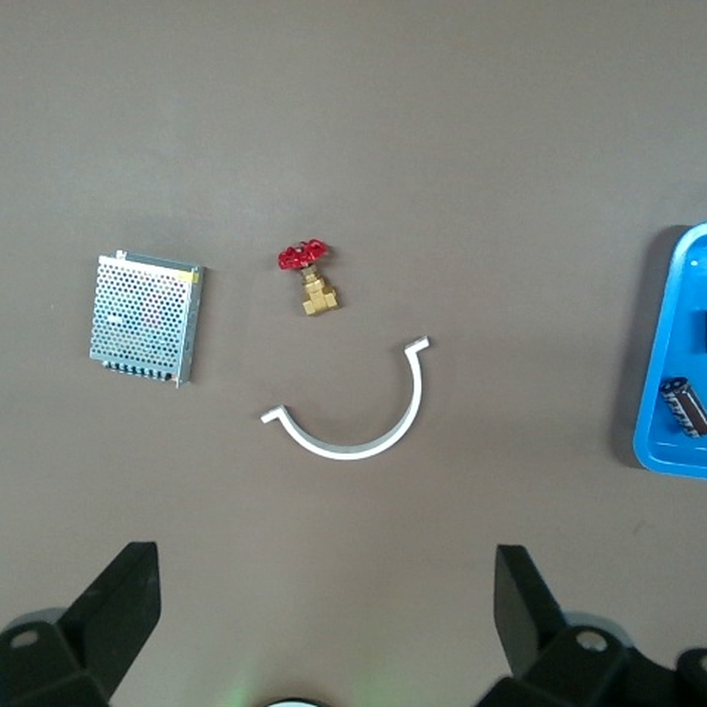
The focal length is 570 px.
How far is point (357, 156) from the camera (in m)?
0.592
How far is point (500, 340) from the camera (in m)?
0.619
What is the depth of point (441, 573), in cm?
67.0
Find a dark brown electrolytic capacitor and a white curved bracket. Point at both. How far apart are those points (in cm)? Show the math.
Dark brown electrolytic capacitor: at (676, 391), depth ≈ 59.2 cm
White curved bracket: at (346, 452), depth ≈ 62.7 cm
Gap across the image ≈ 35.2 cm
Depth gap = 62.7 − 59.2 = 3.5 cm
Distance = √(gap across the image² + depth gap²) = √(35.2² + 3.5²) = 35.4 cm
